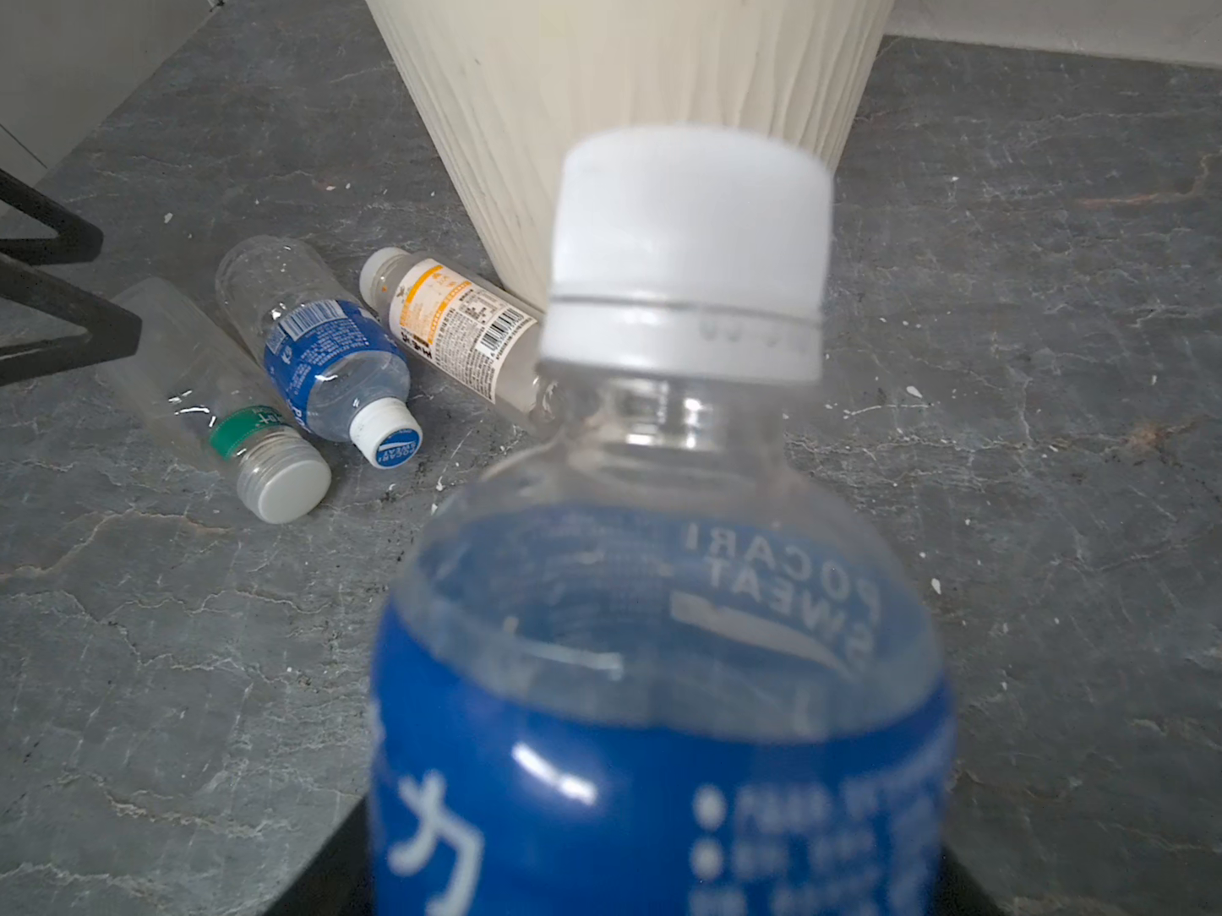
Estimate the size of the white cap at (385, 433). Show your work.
Actual size ≈ 3.4 cm
Opposite edges: (367, 405), (404, 461)
Apparent size = √((404 - 367)² + (461 - 405)²) = 67 px
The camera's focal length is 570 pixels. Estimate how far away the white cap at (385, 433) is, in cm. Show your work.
Depth = focal length × actual size / apparent size = 570 × 3.4 / 67 = 28.9 cm
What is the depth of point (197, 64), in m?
0.551
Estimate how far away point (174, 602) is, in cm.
30.6
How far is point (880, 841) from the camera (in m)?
0.068
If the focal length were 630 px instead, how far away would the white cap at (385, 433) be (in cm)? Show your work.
Depth = focal length × actual size / apparent size = 630 × 3.4 / 67 = 32.0 cm
